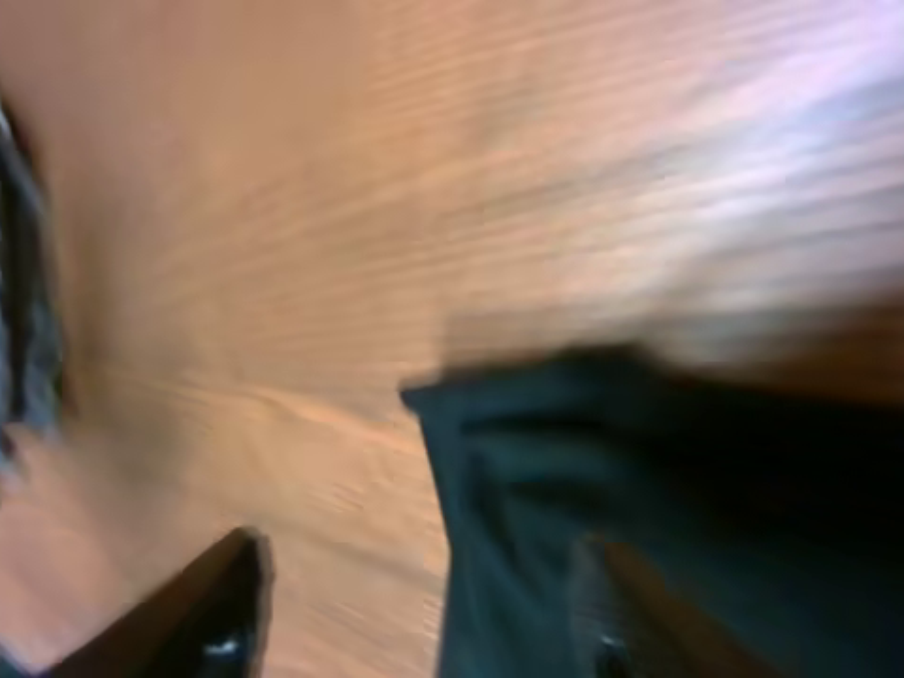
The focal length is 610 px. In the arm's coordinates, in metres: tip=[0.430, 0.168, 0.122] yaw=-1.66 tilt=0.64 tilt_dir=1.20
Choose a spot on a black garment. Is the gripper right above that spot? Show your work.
Black garment: pixel (823, 515)
Going straight down, the gripper lands at: (657, 356)
Offset right in the picture: about 0.053 m
Offset up in the picture: about -0.031 m
Picture right, in the arm's axes = (cos(yaw), sin(yaw)) = (cos(-1.66), sin(-1.66)) = (-0.089, -0.996)
Picture up, in the arm's axes = (-sin(yaw), cos(yaw)) = (0.996, -0.089)
Move = offset right * picture right + offset up * picture up = 0.053 * (-0.089, -0.996) + (-0.031) * (0.996, -0.089) = (-0.036, -0.050) m
New position = tip + move = (0.430, 0.168) + (-0.036, -0.050) = (0.394, 0.118) m
Distance to move = sqrt((-0.036)^2 + (-0.050)^2) = 0.062 m
Lined up (within 0.02 m)? 0.062 >= 0.02, so no
